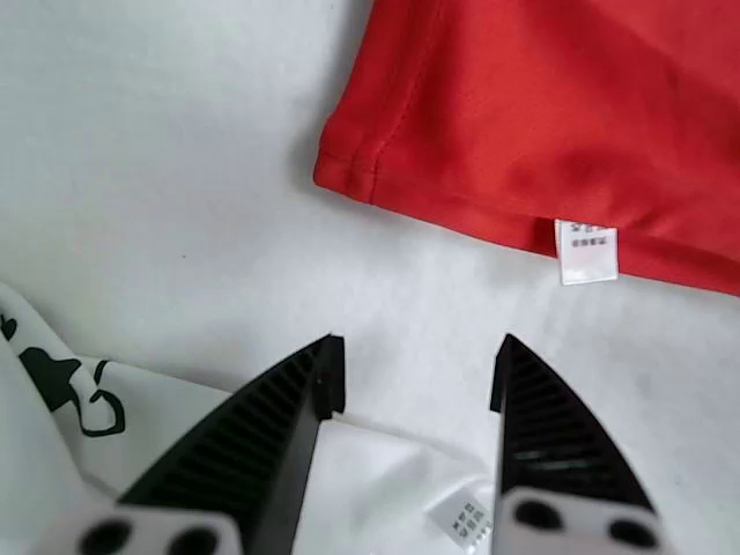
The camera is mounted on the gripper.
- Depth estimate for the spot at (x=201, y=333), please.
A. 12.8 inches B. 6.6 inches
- B
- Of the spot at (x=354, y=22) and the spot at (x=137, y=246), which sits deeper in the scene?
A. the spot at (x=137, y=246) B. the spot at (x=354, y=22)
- A
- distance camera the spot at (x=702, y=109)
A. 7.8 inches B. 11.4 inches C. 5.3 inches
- C
